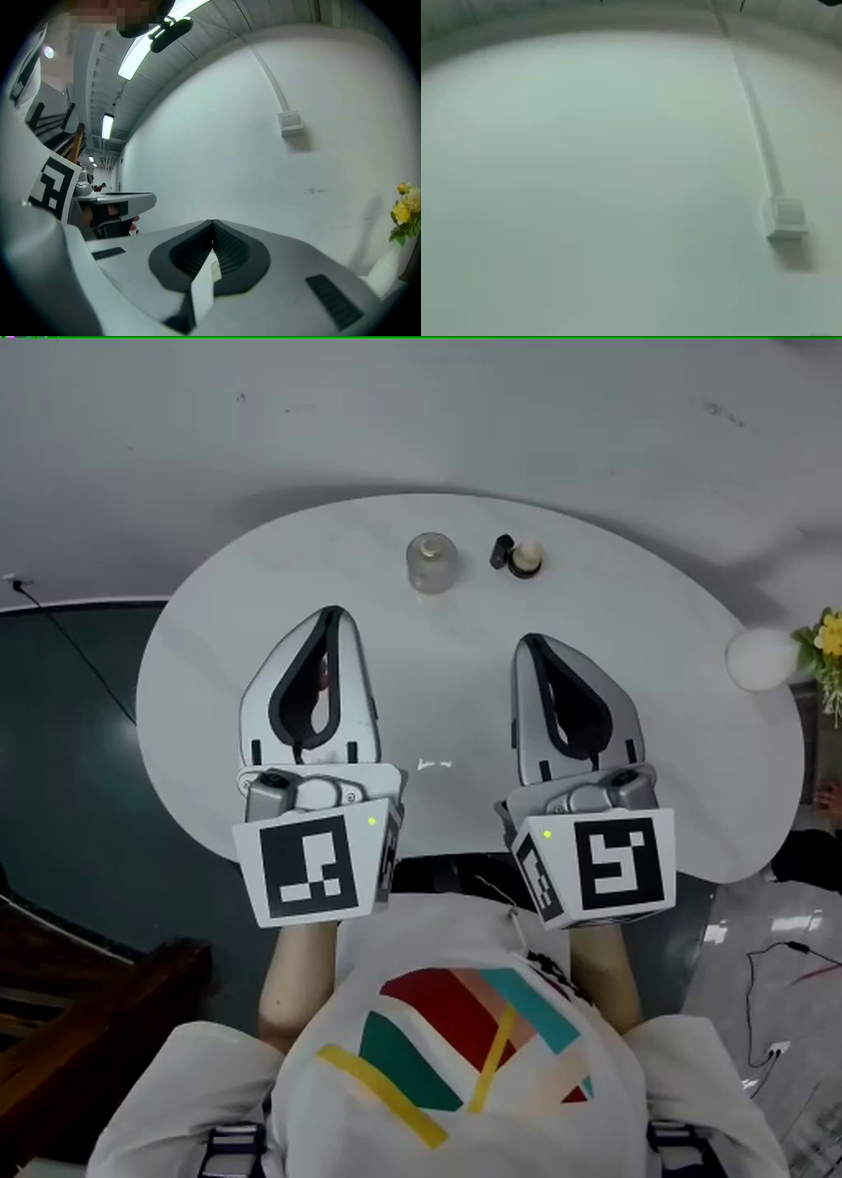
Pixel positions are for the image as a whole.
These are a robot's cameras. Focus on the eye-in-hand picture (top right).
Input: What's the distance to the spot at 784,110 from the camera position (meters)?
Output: 0.707
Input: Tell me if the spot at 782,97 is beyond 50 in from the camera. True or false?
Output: False
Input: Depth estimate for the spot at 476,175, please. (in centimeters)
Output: 61.1
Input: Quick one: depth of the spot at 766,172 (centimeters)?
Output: 55.1
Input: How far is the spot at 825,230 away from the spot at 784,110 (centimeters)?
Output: 43.0
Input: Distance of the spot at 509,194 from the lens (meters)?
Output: 0.562
